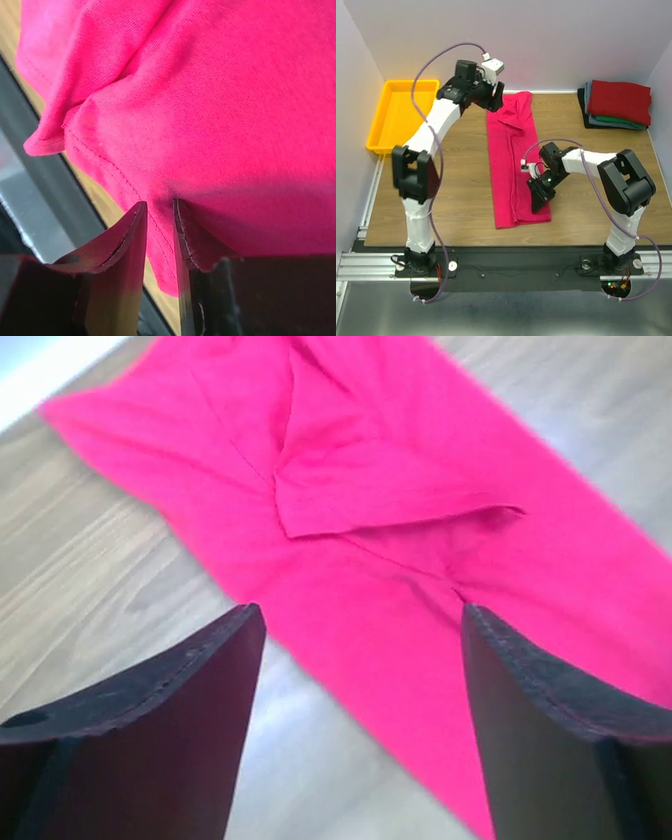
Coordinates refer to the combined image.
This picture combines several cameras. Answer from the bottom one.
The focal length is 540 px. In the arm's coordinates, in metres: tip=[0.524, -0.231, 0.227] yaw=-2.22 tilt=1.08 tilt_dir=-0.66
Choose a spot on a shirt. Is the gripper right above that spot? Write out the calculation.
Shirt: at (394, 465)
Where the gripper would land: (363, 639)
Error right in the picture ~ 0.019 m
Error up in the picture ~ 0.106 m
Picture right, in the arm's axes = (cos(yaw), sin(yaw)) = (cos(-2.22), sin(-2.22)) = (-0.605, -0.797)
Picture up, in the arm's axes = (-sin(yaw), cos(yaw)) = (0.797, -0.605)
Move = error right * picture right + error up * picture up = 0.019 * (-0.605, -0.797) + 0.106 * (0.797, -0.605) = (0.073, -0.079) m
Target = tip + move = (0.524, -0.231) + (0.073, -0.079) = (0.597, -0.310) m
Length of the move = sqrt(0.073**2 + (-0.079)**2) = 0.108 m
Lined up (within 0.02 m)? 0.108 >= 0.02, so no
